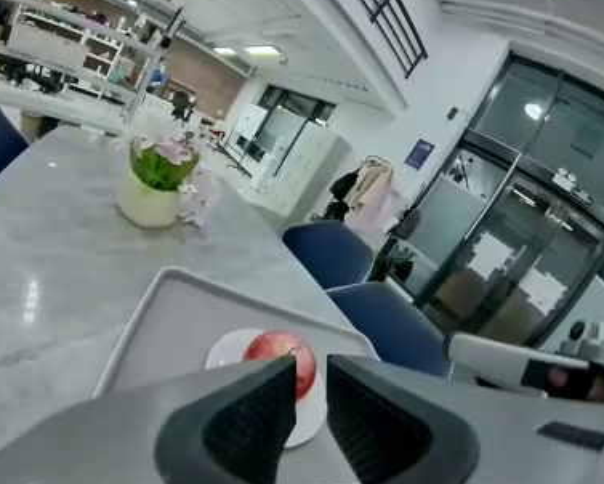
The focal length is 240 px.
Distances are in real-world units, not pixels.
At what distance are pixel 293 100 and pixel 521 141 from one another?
515.1 cm

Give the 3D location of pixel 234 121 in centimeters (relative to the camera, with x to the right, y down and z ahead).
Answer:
(-186.3, -331.7, 616.6)

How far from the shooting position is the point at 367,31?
2364mm

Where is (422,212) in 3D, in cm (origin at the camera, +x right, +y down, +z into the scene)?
(187.1, -46.6, 351.7)

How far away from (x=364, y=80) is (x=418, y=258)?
9.175 ft

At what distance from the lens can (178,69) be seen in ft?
17.453

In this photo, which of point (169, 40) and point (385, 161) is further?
point (385, 161)

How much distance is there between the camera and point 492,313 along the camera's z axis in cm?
271.2

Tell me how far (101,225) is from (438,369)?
736 mm

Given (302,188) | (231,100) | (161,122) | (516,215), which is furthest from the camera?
(231,100)

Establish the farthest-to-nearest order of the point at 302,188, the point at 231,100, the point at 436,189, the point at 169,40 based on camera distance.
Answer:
the point at 231,100 → the point at 302,188 → the point at 436,189 → the point at 169,40

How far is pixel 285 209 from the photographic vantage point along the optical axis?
4.356 m

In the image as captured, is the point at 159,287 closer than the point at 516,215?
Yes

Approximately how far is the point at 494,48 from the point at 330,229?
177.86 inches

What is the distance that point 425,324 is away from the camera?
0.538 meters

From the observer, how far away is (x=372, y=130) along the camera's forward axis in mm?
3930

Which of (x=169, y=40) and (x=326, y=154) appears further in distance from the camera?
(x=326, y=154)

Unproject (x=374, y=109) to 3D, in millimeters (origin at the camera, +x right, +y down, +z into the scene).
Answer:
(1285, -2400, 3958)

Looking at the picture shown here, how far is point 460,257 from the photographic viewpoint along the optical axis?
121.68 inches

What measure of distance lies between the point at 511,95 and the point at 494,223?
2143 mm

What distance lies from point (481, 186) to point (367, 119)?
226.6 cm

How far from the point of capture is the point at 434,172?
127.93 inches

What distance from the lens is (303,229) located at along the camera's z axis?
3.423 ft
